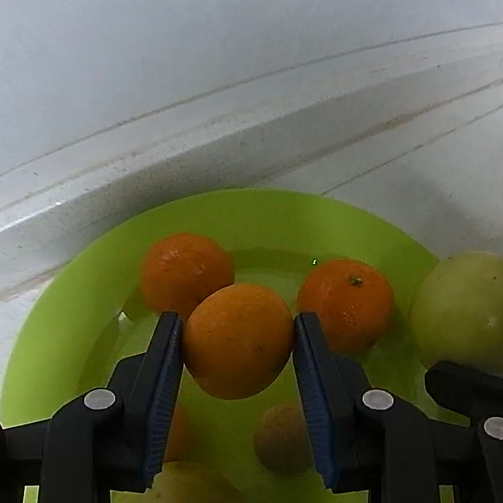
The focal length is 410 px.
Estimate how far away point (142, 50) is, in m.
0.17
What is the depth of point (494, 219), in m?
0.23
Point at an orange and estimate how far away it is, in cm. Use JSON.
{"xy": [240, 333], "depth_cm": 10.3}
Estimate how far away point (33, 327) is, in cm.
16.7
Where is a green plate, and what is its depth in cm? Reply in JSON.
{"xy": [288, 225], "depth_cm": 20.8}
